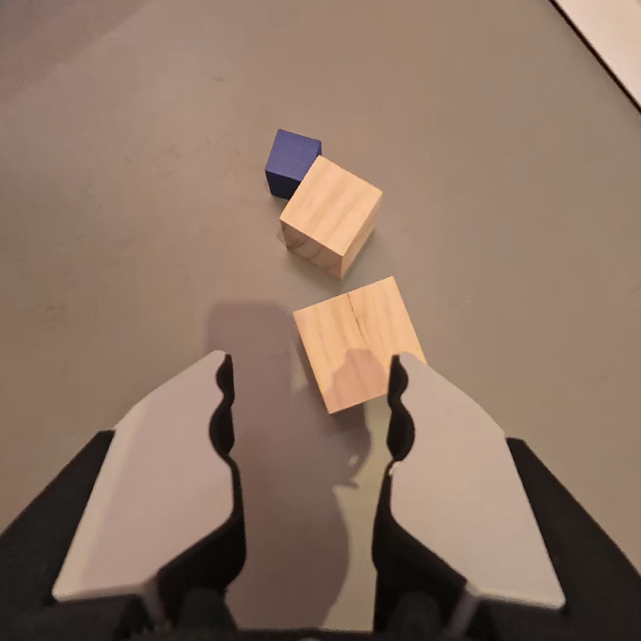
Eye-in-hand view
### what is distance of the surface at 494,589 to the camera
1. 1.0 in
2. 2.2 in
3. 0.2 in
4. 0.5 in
2

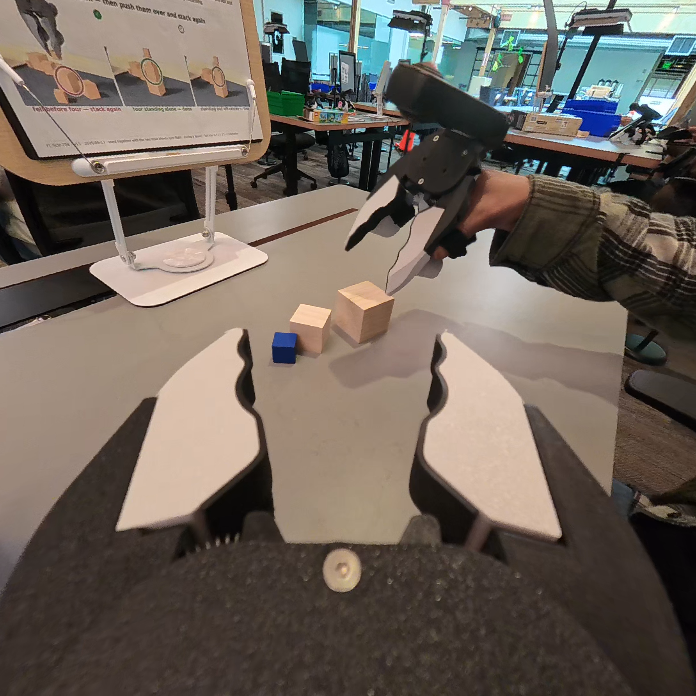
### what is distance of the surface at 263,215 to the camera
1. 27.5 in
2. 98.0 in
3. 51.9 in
1

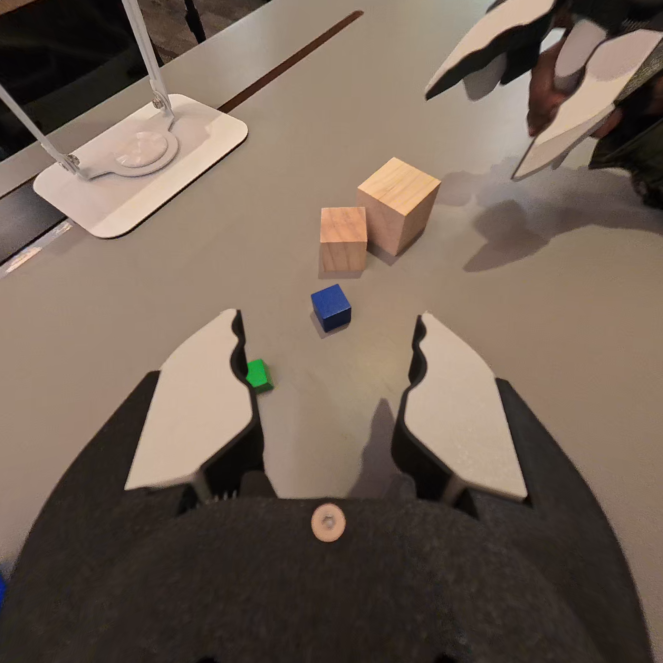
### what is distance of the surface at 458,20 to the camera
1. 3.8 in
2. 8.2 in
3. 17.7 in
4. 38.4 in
3

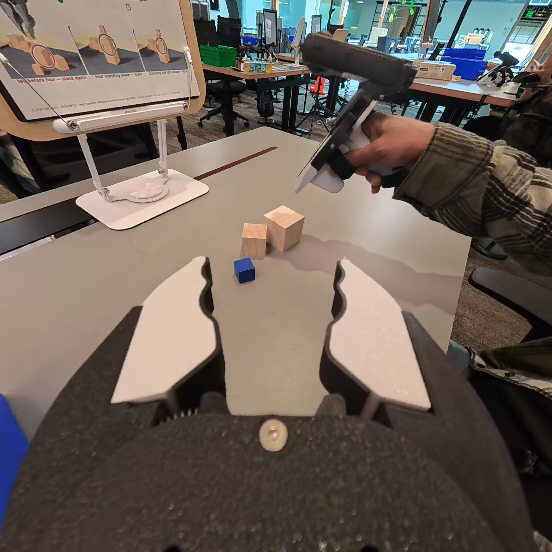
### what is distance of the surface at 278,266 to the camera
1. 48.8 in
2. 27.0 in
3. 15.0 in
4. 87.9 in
3

